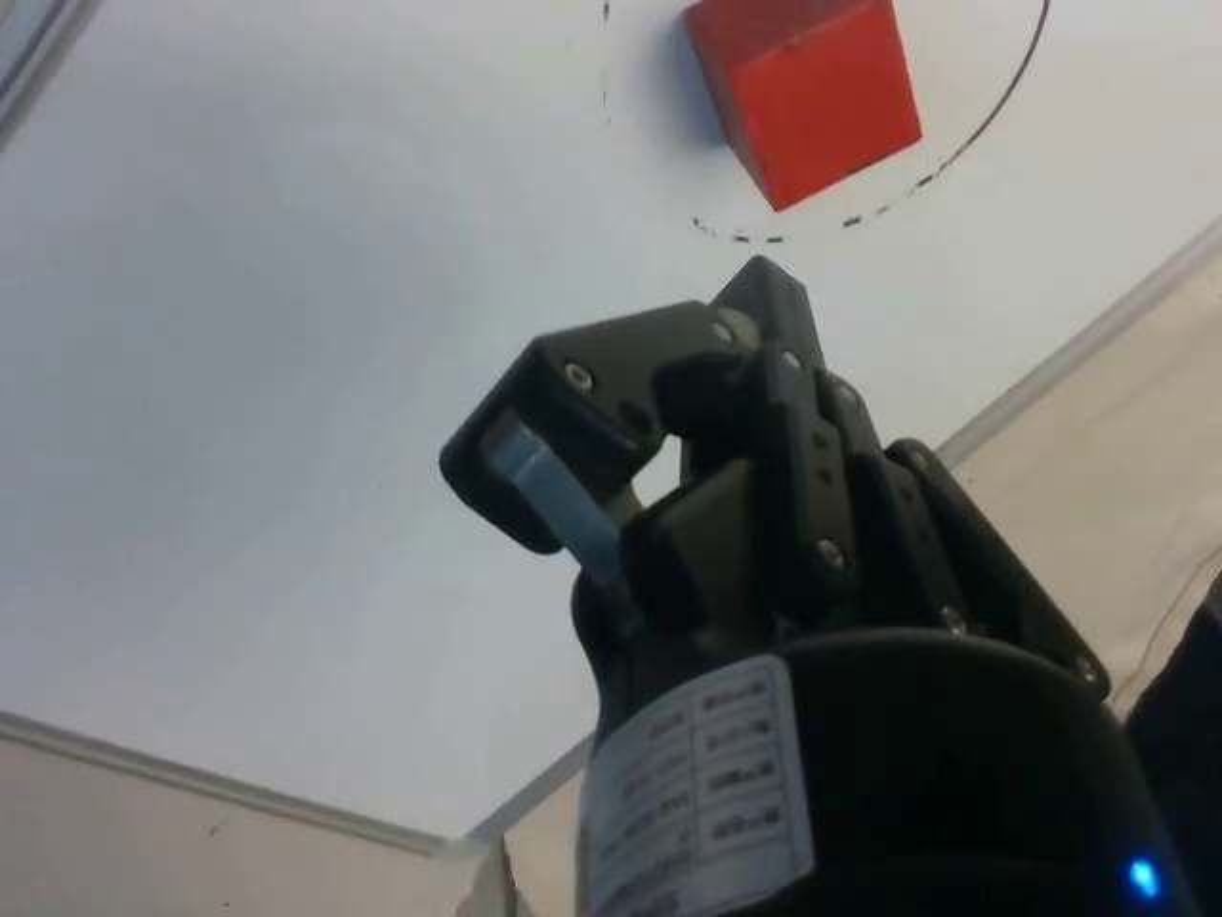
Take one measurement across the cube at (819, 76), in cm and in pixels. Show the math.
True span ≈ 6.0 cm
Edge pixels: (719, 113), (902, 47)
Span in pixels = √((902 − 719)² + (113 − 47)²) = 195 px
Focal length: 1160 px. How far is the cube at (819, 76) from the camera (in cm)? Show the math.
Depth = focal length × true span / span in pixels = 1160 × 6.0 / 195 = 35.7 cm
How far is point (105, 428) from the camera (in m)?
0.425
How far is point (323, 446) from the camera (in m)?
0.452
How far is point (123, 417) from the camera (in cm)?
42.3
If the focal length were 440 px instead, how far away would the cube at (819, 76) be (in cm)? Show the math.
Depth = focal length × true span / span in pixels = 440 × 6.0 / 195 = 13.5 cm
